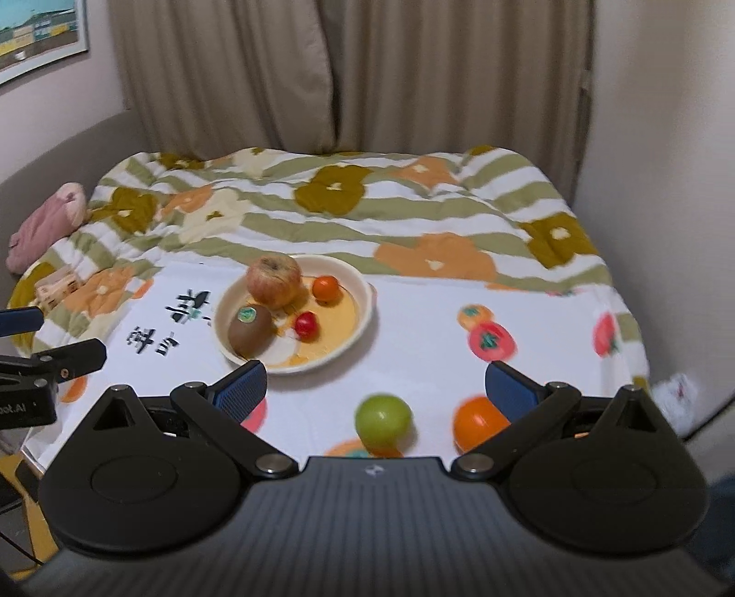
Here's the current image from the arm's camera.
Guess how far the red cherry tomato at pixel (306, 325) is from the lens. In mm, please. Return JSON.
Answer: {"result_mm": 379}
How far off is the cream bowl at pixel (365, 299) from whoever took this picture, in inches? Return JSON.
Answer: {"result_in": 15.9}
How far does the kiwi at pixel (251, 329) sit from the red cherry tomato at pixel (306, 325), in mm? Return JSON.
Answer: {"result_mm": 63}
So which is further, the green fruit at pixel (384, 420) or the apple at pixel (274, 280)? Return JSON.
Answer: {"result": "apple"}
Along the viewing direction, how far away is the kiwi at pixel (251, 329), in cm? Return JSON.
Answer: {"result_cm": 35.8}
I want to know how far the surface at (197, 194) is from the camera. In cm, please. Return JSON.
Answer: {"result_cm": 107.4}
